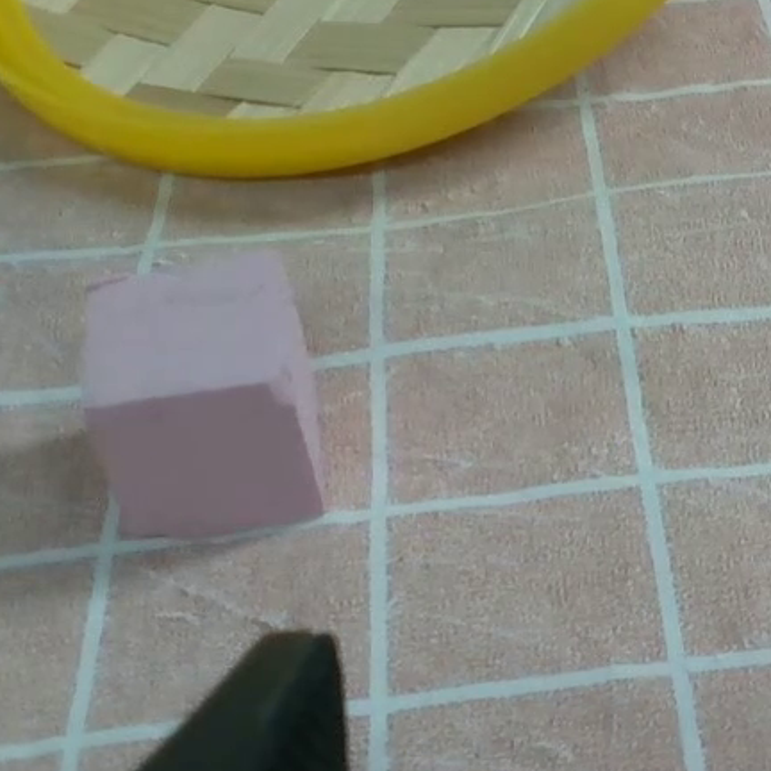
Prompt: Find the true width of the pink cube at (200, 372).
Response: Around 38 millimeters across.

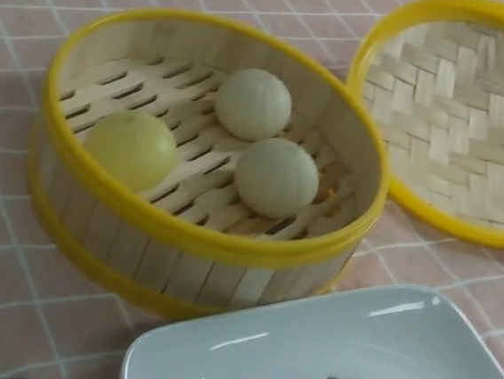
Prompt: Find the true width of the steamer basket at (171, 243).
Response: Around 195 millimeters across.

